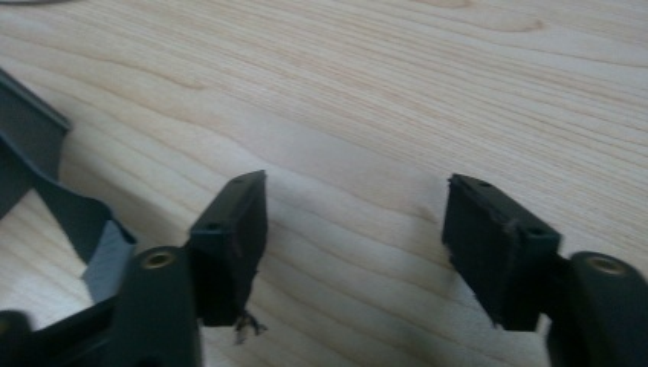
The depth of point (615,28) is 0.149 m.
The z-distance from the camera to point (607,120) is 0.128 m.
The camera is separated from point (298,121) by 0.128 m.
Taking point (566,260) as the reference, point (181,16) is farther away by 0.088 m.
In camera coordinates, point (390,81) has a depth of 0.136 m.
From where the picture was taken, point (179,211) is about 0.112 m away.
